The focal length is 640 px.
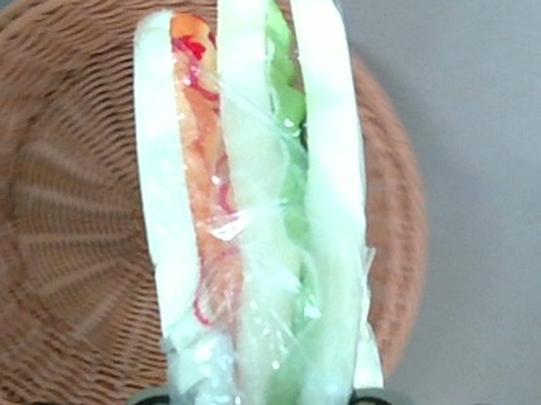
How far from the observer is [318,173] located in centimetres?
13.2

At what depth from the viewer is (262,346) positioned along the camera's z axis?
12.1 centimetres

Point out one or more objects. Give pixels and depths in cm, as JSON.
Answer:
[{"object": "sandwich", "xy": [245, 244], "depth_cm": 12.7}, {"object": "basket", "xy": [32, 211], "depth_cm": 41.6}]

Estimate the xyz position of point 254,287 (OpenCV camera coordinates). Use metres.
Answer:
(-0.003, 0.016, 0.124)

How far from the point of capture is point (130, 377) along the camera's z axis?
0.422m

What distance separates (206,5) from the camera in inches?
13.04

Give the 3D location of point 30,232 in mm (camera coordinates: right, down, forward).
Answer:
(-150, 18, 419)

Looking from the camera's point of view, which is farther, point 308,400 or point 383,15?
point 383,15

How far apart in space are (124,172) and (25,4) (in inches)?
4.33

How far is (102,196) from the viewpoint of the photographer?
40.4 cm

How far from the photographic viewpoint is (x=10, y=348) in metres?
0.411

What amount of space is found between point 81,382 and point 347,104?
33.8 centimetres

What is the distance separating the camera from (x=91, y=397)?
0.416 meters

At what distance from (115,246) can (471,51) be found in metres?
0.245

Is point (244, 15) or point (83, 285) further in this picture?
point (83, 285)

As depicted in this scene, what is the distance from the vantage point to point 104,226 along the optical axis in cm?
40.8

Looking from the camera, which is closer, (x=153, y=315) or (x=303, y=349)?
(x=303, y=349)

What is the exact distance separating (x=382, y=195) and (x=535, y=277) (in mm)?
121
